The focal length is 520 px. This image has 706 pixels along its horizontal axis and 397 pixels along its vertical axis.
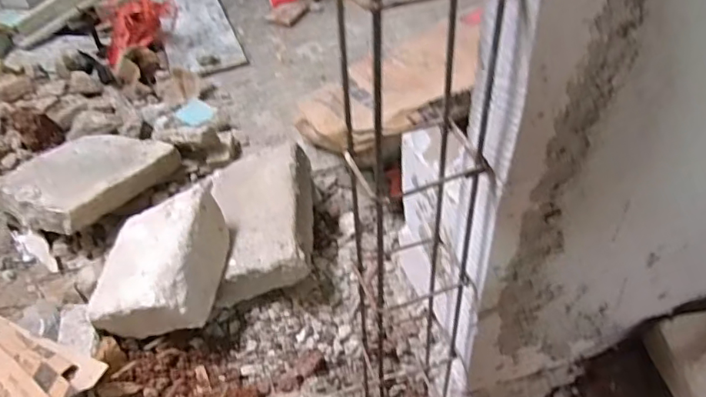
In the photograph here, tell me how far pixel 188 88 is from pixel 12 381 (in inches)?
32.89

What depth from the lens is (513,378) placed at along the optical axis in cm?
75.1

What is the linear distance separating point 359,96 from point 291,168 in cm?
23.1

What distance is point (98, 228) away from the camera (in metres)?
1.109

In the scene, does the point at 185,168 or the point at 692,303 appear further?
the point at 185,168

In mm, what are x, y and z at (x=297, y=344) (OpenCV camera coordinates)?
(-93, 243, 873)

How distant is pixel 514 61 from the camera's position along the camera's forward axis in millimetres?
402

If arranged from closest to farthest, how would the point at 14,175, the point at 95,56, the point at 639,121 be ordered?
the point at 639,121
the point at 14,175
the point at 95,56

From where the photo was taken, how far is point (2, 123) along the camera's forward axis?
1.310 m

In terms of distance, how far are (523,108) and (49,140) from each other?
4.180 ft

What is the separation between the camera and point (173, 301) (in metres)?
0.790

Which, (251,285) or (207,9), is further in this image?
(207,9)

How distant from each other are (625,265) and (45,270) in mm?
1020

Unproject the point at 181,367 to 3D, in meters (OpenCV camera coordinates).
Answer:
(-0.275, 0.270, 0.838)

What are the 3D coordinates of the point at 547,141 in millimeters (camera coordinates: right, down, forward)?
(166, -48, 444)

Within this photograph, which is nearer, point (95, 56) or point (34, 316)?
point (34, 316)

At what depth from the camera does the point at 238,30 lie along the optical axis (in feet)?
5.406

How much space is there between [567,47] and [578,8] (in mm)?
29

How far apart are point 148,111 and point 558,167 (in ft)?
3.852

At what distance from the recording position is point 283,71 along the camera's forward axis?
1.502 m

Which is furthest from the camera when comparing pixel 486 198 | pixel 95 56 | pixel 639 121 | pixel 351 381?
pixel 95 56

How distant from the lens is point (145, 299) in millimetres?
789

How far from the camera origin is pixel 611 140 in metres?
0.445
